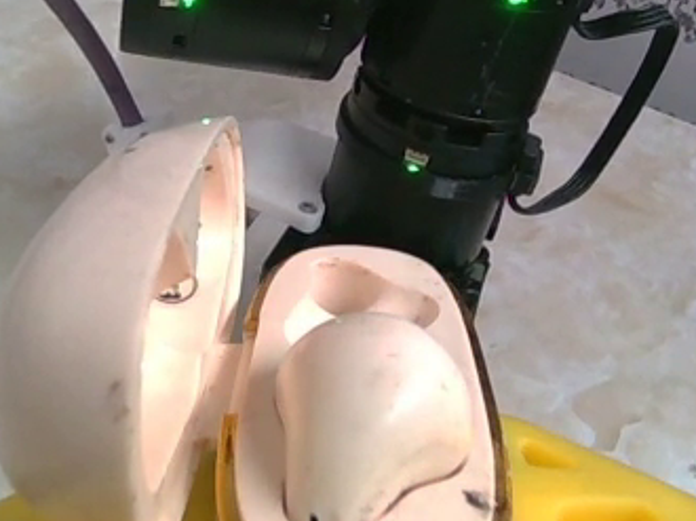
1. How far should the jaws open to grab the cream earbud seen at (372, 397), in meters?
0.014 meters
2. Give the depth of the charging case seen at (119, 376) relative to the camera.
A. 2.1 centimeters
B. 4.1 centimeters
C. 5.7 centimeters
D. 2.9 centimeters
C
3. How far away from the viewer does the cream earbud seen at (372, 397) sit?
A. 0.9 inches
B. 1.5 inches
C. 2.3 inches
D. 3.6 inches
C
